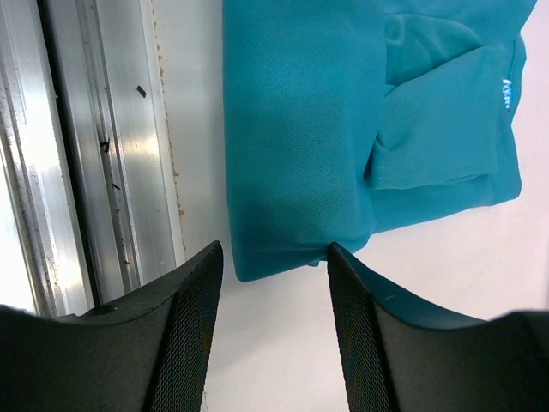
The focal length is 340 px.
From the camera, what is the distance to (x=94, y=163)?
0.501ft

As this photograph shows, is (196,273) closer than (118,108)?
Yes

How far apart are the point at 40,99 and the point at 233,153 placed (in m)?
0.075

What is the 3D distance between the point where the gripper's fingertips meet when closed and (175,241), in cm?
5.1

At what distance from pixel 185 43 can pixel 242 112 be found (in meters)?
0.044

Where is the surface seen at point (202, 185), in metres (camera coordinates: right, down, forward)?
(-0.037, -0.011, 0.163)

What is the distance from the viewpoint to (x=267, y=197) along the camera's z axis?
0.488 ft

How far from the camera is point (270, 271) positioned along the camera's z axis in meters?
0.156

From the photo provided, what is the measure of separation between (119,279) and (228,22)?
0.126 metres

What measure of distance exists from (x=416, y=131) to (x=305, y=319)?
0.139 m

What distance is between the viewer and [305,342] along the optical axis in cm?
20.9

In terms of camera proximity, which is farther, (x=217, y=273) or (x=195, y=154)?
(x=195, y=154)

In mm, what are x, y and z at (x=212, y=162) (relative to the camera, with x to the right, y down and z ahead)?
(-32, -22, 164)

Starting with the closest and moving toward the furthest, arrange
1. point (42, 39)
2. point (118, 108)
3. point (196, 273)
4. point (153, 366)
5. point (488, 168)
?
1. point (153, 366)
2. point (196, 273)
3. point (42, 39)
4. point (118, 108)
5. point (488, 168)

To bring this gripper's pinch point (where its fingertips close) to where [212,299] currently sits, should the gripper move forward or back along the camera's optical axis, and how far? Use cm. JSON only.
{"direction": "back", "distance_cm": 2.7}

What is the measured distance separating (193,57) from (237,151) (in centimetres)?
5.0

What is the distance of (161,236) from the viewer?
164 millimetres

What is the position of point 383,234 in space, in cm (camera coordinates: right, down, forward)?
(7.4, 1.9, 23.6)

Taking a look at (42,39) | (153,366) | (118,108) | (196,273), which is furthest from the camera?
(118,108)

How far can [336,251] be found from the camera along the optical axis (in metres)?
0.131

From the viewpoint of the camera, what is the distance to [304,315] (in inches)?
8.07

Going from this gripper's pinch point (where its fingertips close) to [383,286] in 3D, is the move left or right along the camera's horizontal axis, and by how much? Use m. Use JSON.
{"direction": "right", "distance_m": 0.031}

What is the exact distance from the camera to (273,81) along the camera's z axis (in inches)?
5.52

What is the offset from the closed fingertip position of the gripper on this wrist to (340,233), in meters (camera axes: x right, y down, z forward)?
(0.031, -0.004, 0.012)

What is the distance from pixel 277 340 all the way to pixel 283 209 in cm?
9.0

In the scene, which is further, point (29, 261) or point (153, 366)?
point (29, 261)

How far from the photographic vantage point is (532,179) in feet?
1.169
